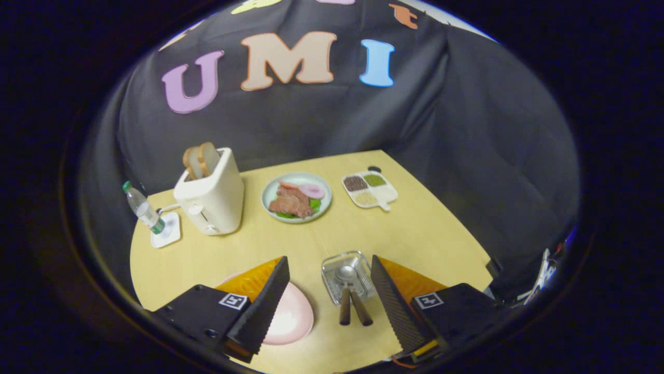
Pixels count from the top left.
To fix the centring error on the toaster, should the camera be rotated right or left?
left
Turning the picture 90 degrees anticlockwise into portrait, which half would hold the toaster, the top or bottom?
bottom
